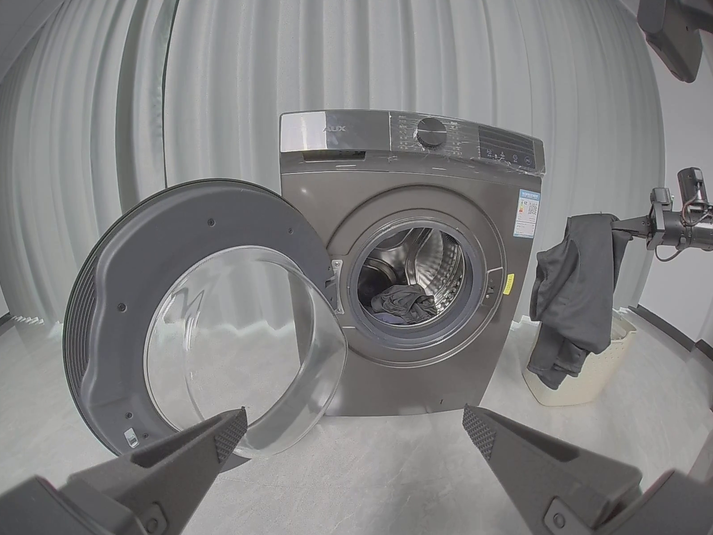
> would the dark garment at (408, 303) travel farther from the camera or closer to it on its way to the grey washing machine at (426, 201)?
closer
> Judging by the image, which way, down or up, should the grey washing machine at (426, 201) go to reach the dark garment at (408, 303)?
down
